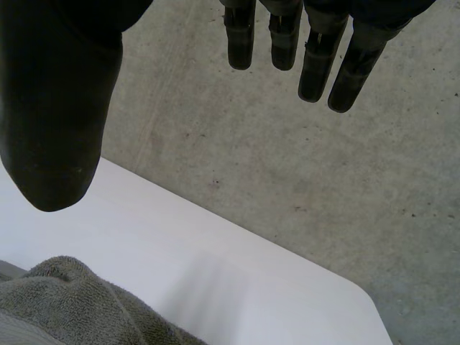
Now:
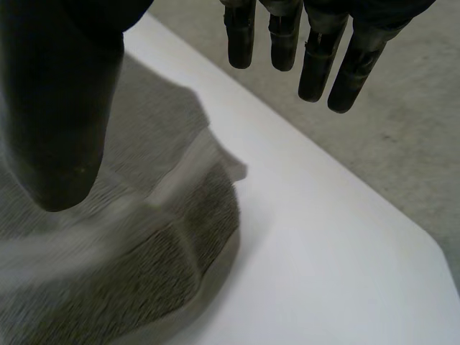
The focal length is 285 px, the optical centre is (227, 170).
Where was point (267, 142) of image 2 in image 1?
[190, 248]
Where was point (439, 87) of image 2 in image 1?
[325, 160]
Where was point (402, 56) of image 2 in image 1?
[289, 140]
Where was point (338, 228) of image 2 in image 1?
[273, 328]
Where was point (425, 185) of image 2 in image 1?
[340, 242]
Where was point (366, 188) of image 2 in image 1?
[294, 258]
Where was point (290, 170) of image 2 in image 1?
[217, 274]
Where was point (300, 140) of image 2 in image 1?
[223, 228]
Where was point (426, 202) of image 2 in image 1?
[346, 256]
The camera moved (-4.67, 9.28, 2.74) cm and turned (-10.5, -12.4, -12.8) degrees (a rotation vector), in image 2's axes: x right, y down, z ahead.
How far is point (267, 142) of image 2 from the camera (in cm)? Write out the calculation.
Same point in image 1: (190, 248)
Lens distortion: small
Corrected for the turn = (190, 248) rotated by (10.5, 12.4, 12.8) degrees = (242, 191)
Disparity in y = 191 - 142 = 49 px
Pixels from centre = 191 - 170 = 21 px
Depth = (focal length * move down - pixels from centre * move ahead) / disparity = (285 * 9.28 - 21 * 2.74) / 49 = (2644.8 - 57.54) / 49 = 2587.26 / 49 = 52.8 cm
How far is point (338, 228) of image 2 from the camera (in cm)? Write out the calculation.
Same point in image 1: (273, 328)
Lens distortion: small
Corrected for the turn = (273, 328) rotated by (10.5, 12.4, 12.8) degrees = (302, 283)
Disparity in y = 283 - 228 = 55 px
Pixels from centre = 283 - 170 = 113 px
Depth = (focal length * move down - pixels from centre * move ahead) / disparity = (285 * 9.28 - 113 * 2.74) / 55 = (2644.8 - 309.62) / 55 = 2335.18 / 55 = 42.5 cm
